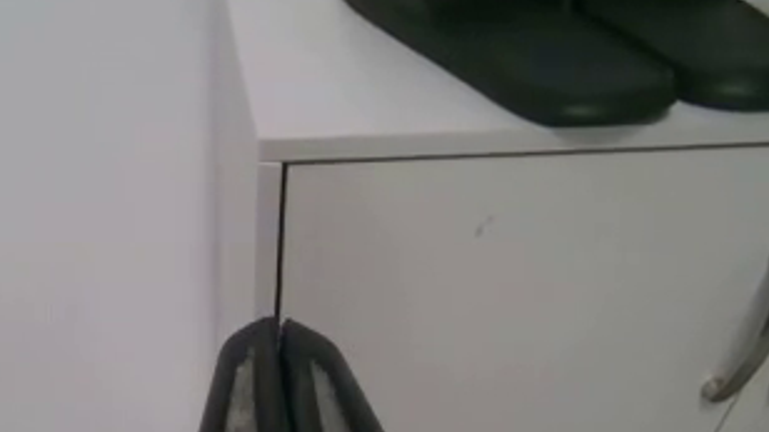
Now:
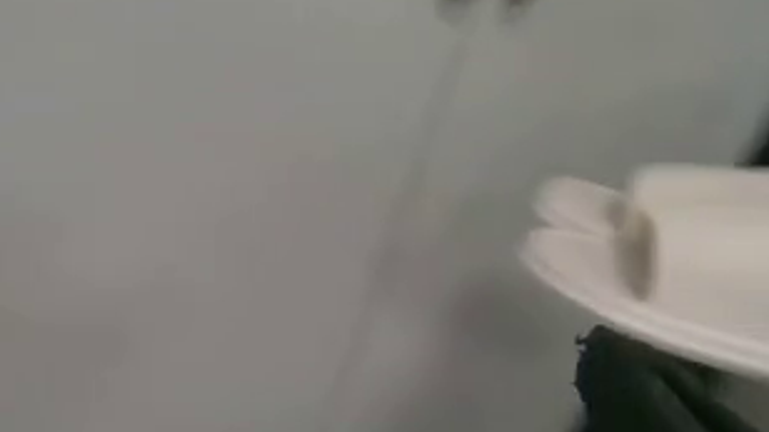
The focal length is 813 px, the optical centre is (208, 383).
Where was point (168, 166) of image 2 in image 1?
out of view
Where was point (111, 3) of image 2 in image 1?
out of view
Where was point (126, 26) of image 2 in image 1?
out of view
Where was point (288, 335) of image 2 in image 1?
out of view
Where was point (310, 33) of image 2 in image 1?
out of view
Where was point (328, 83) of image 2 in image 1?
out of view
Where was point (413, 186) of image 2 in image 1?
out of view
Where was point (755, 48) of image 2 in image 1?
out of view
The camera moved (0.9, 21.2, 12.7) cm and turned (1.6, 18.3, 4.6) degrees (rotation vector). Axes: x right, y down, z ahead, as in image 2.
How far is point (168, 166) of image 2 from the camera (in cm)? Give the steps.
Match in image 1: out of view, so can't triangulate
Estimated depth ~ 42.8 cm
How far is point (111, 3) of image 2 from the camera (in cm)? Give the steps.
Match in image 1: out of view, so can't triangulate
Estimated depth ~ 35.9 cm
